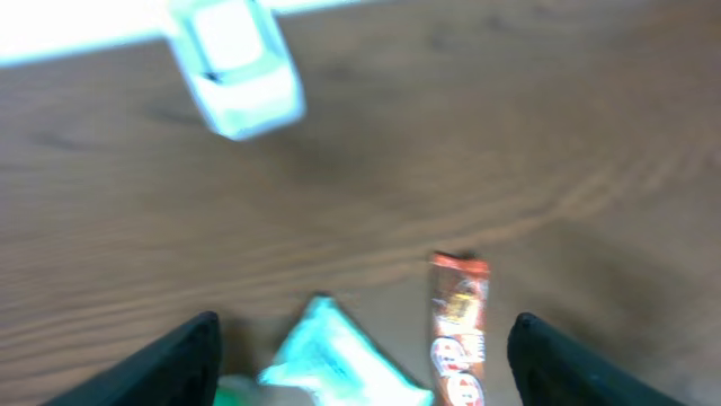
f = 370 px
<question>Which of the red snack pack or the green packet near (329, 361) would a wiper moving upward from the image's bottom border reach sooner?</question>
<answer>the green packet</answer>
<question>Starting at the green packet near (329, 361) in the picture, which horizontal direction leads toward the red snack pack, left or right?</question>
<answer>right</answer>
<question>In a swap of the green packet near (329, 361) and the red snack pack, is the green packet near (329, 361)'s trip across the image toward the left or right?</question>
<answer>right</answer>
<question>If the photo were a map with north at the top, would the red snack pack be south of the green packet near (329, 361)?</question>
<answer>no</answer>
